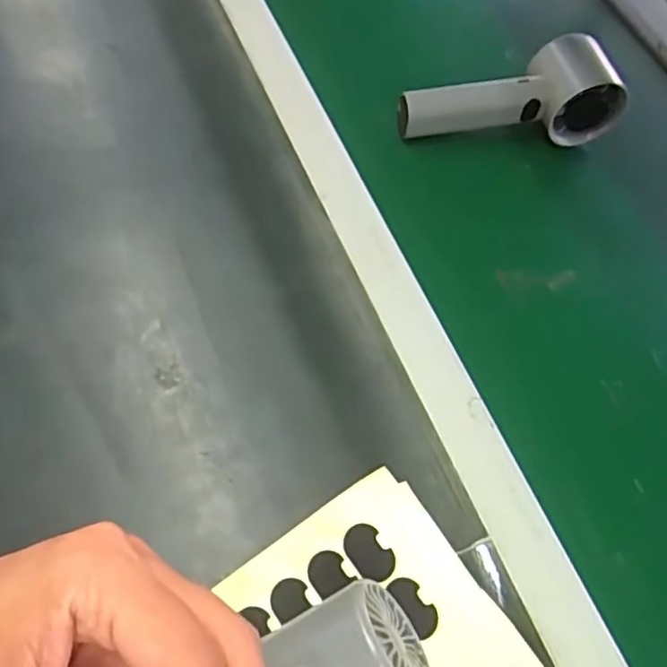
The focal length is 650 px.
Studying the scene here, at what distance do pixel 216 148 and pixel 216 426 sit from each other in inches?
7.85

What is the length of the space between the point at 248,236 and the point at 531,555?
0.822 ft

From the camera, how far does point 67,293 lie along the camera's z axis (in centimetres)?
39.7

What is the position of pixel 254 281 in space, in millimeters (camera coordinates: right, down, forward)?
(-49, -33, 408)

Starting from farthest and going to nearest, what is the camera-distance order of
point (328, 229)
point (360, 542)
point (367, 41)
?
point (367, 41) → point (328, 229) → point (360, 542)

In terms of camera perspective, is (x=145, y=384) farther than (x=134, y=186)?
No

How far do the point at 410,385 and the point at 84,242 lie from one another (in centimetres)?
22.5

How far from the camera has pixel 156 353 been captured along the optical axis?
38.2cm

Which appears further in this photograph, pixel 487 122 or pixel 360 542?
pixel 487 122

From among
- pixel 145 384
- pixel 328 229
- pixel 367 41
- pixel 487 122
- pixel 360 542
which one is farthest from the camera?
pixel 367 41

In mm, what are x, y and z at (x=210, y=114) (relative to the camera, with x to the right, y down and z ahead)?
(-87, -155, 464)

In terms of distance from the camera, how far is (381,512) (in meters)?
0.33

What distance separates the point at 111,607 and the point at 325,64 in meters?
1.49

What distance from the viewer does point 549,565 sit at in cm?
33.6

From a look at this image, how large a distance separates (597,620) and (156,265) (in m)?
0.32

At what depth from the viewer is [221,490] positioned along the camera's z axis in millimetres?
347

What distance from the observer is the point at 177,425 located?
0.36 meters

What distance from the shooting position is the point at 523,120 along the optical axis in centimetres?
47.3

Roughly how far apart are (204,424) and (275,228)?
0.14 meters

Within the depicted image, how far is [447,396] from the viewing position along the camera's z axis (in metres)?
0.37

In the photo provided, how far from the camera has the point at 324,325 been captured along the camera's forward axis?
39.2cm

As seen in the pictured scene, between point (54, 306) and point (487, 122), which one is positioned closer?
point (54, 306)

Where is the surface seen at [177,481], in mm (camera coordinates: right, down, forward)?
(-83, 79, 350)
